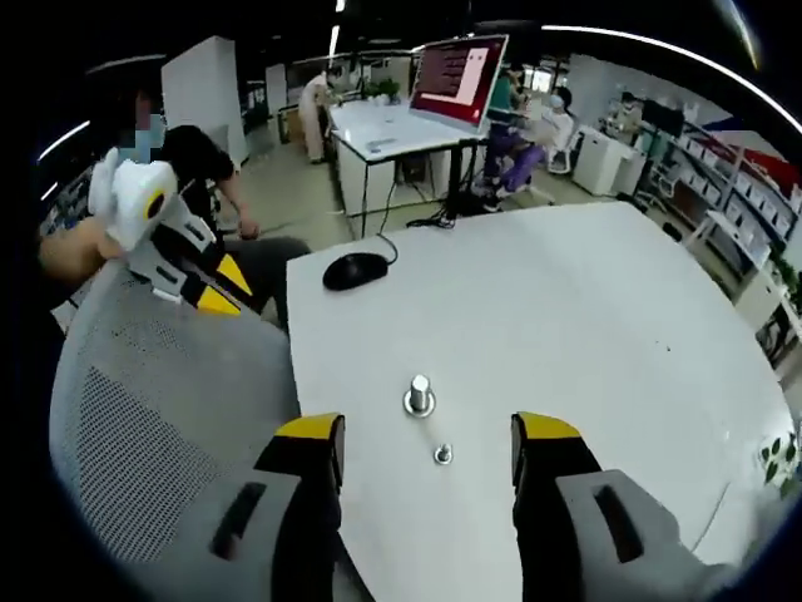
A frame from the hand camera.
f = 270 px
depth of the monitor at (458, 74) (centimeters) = 43.1
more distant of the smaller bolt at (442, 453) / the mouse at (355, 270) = mouse
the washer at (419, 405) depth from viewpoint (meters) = 0.271
